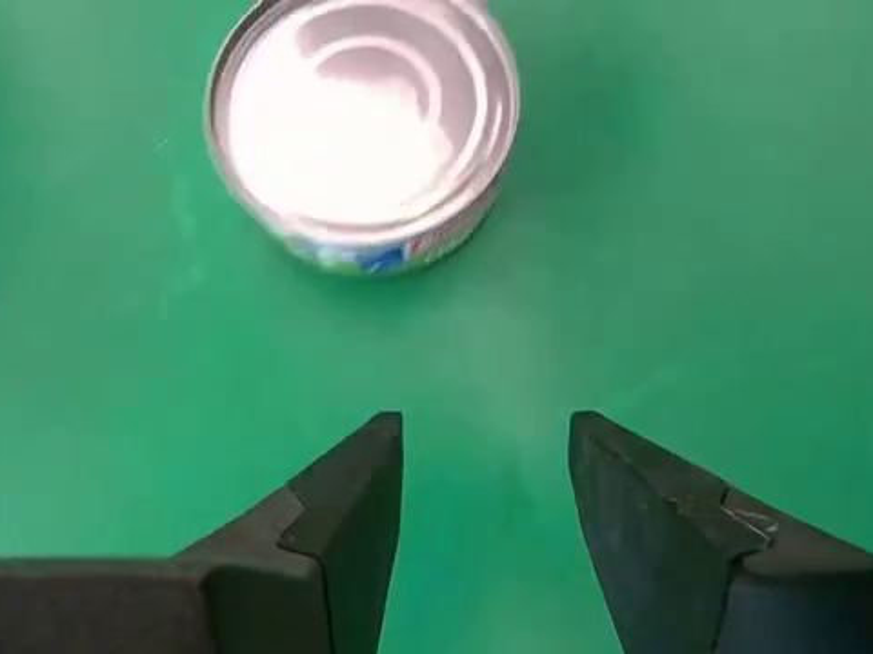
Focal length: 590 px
1. does the can near (x=361, y=131) fall within 7 inches of gripper tips
Yes.
